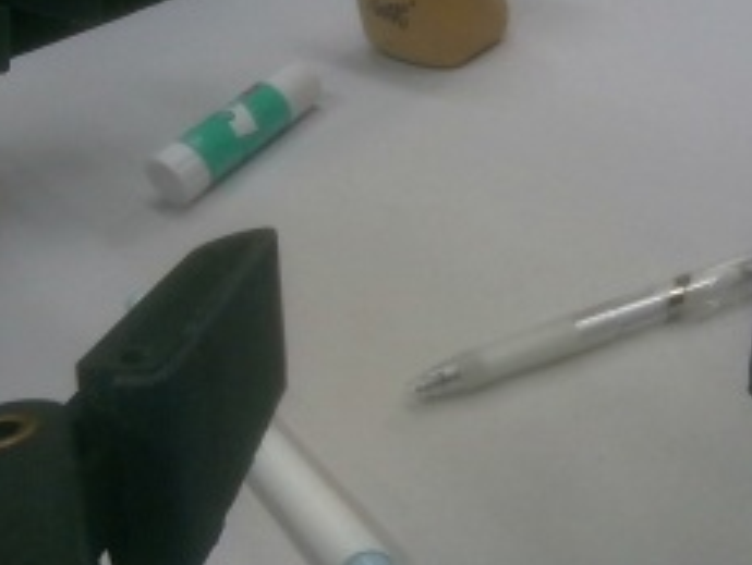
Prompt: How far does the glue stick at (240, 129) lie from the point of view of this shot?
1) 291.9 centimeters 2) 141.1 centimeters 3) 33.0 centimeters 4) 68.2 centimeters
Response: 3

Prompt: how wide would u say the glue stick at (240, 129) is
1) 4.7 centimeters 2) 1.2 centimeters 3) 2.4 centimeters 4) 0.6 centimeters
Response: 3

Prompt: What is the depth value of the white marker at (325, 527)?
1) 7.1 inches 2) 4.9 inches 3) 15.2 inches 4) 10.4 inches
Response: 1

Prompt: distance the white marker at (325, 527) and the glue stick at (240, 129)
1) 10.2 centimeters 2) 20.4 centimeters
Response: 2

